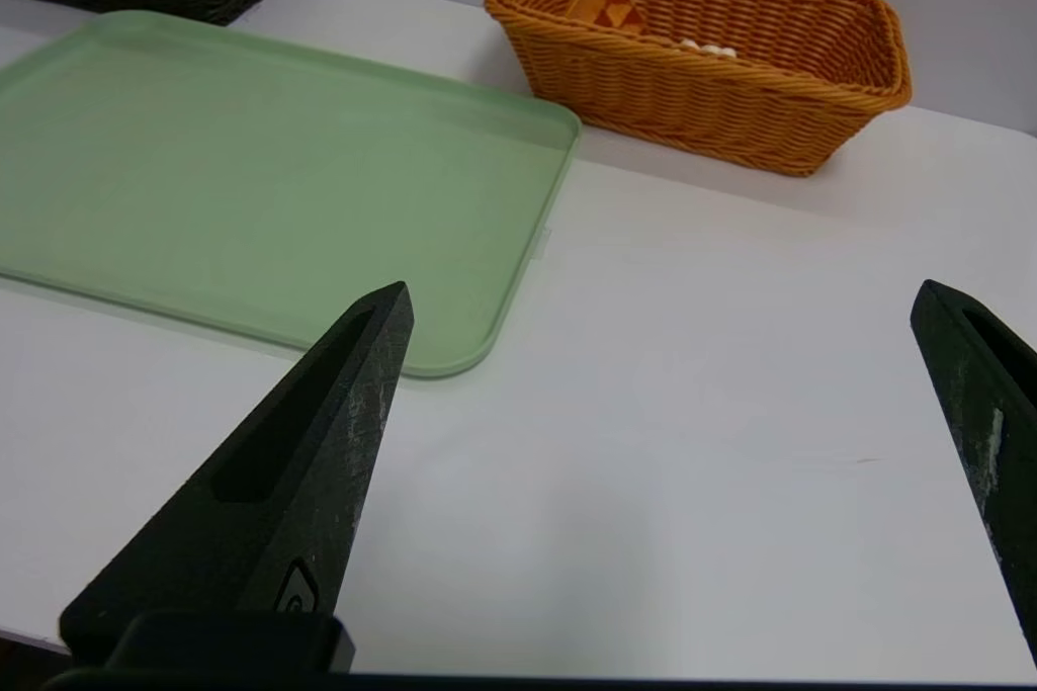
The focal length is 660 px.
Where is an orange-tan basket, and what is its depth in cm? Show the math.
Location: (766, 107)
Edge pixels: (485, 0), (906, 102)
Size in the image = sqrt((906 - 485)**2 + (102 - 0)**2) = 433 px
Actual size ~ 27.8 cm
Distance from the camera = focal length * actual size / size in the image = 660 * 27.8 / 433 = 42.4 cm
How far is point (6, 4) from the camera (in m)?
0.51
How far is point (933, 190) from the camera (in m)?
0.50
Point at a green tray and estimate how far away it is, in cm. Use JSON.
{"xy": [213, 176], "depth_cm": 40.2}
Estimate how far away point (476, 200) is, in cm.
41.9
